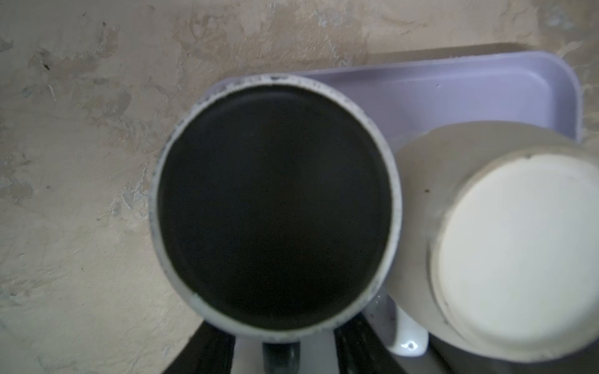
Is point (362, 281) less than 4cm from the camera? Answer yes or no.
no
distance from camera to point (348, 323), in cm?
7.4
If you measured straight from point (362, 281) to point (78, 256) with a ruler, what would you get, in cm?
22.3
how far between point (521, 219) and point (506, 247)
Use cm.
0.9
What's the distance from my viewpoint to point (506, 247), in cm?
6.7
